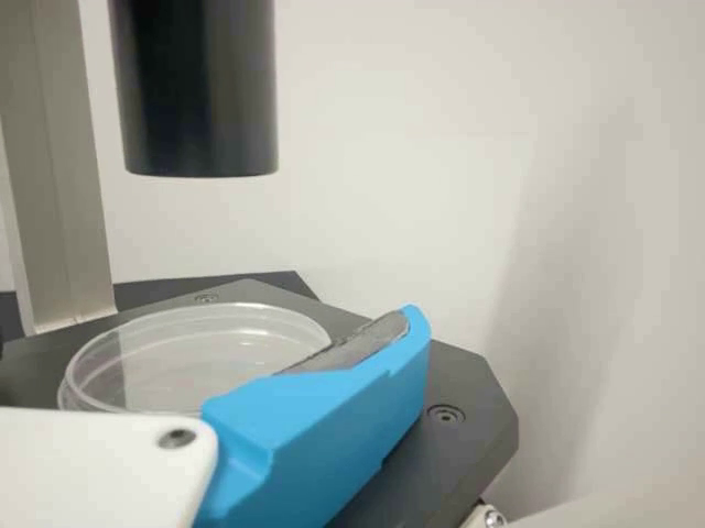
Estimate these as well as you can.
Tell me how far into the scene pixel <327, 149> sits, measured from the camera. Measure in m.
0.556m

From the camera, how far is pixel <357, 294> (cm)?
59.8cm

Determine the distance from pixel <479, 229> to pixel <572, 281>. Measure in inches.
4.0in

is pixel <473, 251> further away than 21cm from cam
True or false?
True

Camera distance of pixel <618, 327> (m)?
0.458m

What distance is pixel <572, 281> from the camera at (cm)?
47.0cm

